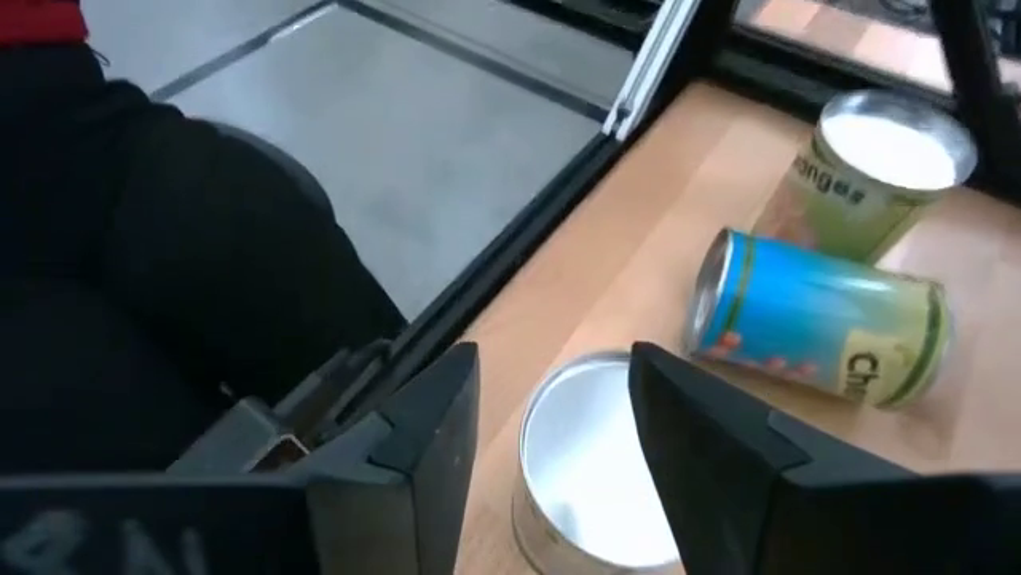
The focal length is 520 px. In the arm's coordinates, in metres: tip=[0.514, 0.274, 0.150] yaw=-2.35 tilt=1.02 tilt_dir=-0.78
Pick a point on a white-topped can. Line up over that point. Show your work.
White-topped can: pixel (599, 470)
Spot straight below the gripper: (542, 463)
Gap right in the image ≈ 0.017 m
Gap up in the image ≈ -0.002 m
Image right, in the arm's axes = (cos(yaw), sin(yaw)) = (cos(-2.35), sin(-2.35)) = (-0.703, -0.711)
Image up, in the arm's axes = (-sin(yaw), cos(yaw)) = (0.711, -0.703)
Move = gap right × image right + gap up × image up = 0.017 × (-0.703, -0.711) + (-0.002) × (0.711, -0.703) = (-0.013, -0.011) m
New position = tip + move = (0.514, 0.274) + (-0.013, -0.011) = (0.501, 0.263) m
Distance to move = √((-0.013)² + (-0.011)²) = 0.017 m
Lined up before the move (within 0.02 m)? 0.017 < 0.02, so yes
